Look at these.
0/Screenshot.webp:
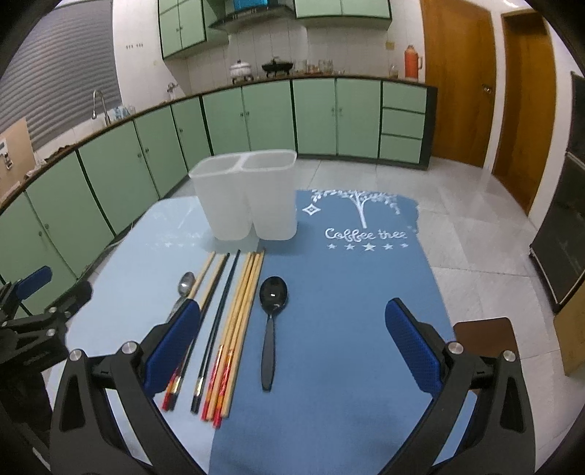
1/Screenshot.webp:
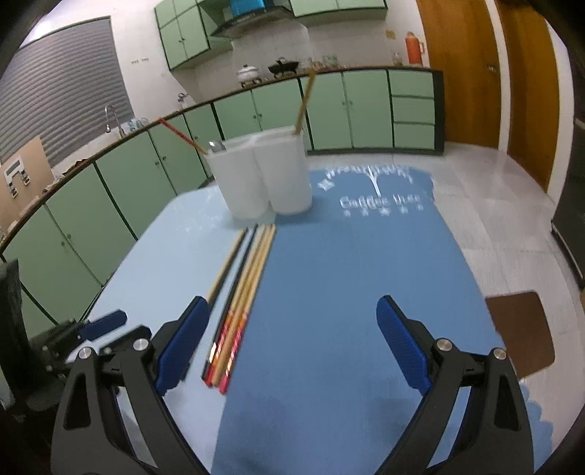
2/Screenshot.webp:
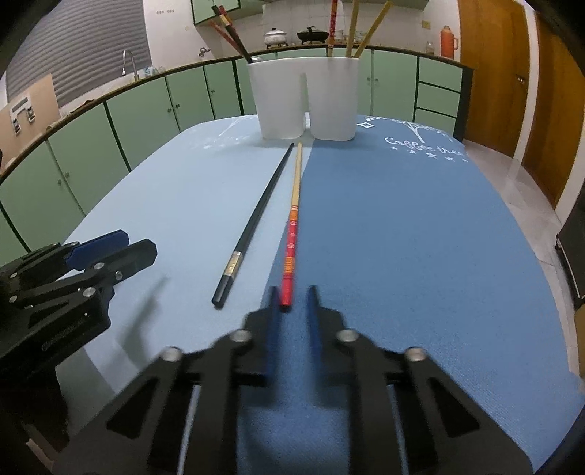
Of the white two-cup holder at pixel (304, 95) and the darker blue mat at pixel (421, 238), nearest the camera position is the darker blue mat.
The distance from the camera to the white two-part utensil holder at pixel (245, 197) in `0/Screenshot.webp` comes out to 31 centimeters.
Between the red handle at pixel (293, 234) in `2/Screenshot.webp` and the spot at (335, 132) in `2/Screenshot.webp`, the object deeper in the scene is the spot at (335, 132) in `2/Screenshot.webp`.
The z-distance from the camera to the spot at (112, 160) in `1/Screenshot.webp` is 105 centimeters.
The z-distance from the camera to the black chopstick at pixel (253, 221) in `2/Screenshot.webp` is 18 centimeters.
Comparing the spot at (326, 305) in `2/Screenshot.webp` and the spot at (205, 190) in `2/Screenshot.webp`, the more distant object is the spot at (205, 190) in `2/Screenshot.webp`.
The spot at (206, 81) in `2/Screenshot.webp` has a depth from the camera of 145 centimeters.
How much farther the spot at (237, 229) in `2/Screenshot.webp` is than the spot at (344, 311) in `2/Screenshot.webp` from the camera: 6 centimeters.
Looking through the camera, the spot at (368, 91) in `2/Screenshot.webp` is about 147 centimeters away.
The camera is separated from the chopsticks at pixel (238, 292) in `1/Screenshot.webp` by 25 centimeters.
